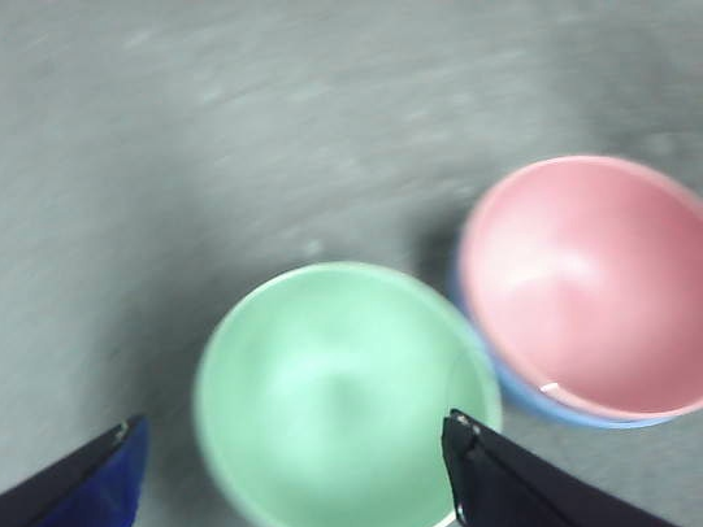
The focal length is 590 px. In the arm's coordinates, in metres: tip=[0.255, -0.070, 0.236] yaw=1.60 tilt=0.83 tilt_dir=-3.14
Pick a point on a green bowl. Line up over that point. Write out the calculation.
Green bowl: pixel (332, 375)
Where the gripper would land: (288, 524)
Offset right in the picture ≈ 0.028 m
Offset up in the picture ≈ 0.095 m
Picture right, in the arm's axes = (cos(yaw), sin(yaw)) = (cos(1.60), sin(1.60)) = (-0.029, 1.000)
Picture up, in the arm's axes = (-sin(yaw), cos(yaw)) = (-1.000, -0.029)
Move = offset right × picture right + offset up × picture up = 0.028 × (-0.029, 1.000) + 0.095 × (-1.000, -0.029) = (-0.096, 0.025) m
Goal = tip + move = (0.255, -0.070) + (-0.096, 0.025) = (0.159, -0.045) m
Length of the move = √((-0.096)² + 0.025²) = 0.099 m
Lined up to begin with (within 0.02 m)? 0.099 ≥ 0.02, so no
